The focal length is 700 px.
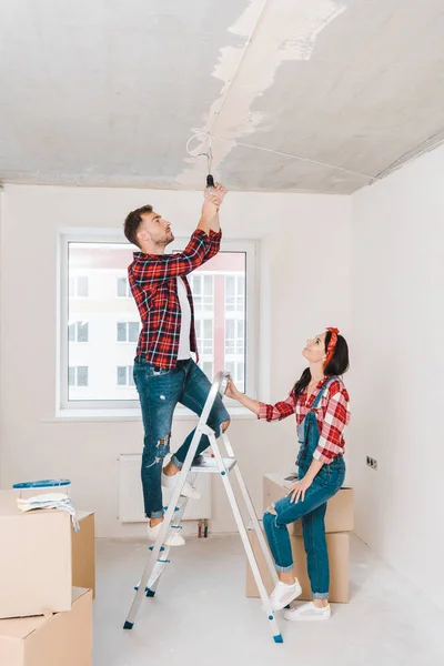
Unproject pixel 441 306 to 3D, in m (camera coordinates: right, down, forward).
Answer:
(1.02, -0.12, 3.28)

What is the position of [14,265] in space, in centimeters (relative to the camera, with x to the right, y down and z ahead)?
(-127, -41, 431)

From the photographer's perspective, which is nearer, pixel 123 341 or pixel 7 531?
pixel 7 531

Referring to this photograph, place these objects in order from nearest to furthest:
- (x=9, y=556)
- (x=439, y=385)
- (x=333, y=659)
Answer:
(x=9, y=556)
(x=333, y=659)
(x=439, y=385)

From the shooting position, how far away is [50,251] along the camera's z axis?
4336 millimetres

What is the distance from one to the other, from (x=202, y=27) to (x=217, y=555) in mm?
3001

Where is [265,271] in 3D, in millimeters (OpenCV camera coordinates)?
(287, -403, 4605)

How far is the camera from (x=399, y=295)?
3758mm

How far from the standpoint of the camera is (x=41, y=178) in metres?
4.13

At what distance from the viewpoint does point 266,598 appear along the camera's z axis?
116 inches

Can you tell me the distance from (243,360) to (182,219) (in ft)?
3.41

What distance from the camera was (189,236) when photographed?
14.8 feet

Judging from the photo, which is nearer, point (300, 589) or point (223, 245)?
point (300, 589)

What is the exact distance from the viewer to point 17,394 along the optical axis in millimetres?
4332

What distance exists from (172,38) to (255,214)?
7.83 ft

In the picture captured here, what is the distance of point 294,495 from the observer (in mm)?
3084

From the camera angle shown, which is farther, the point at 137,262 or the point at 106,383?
the point at 106,383

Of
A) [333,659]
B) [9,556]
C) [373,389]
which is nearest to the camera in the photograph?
[9,556]

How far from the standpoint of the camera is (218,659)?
9.13 ft

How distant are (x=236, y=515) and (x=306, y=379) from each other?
30.4 inches

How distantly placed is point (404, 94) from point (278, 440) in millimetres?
2487

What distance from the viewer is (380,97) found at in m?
2.70

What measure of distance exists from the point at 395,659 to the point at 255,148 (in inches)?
93.1
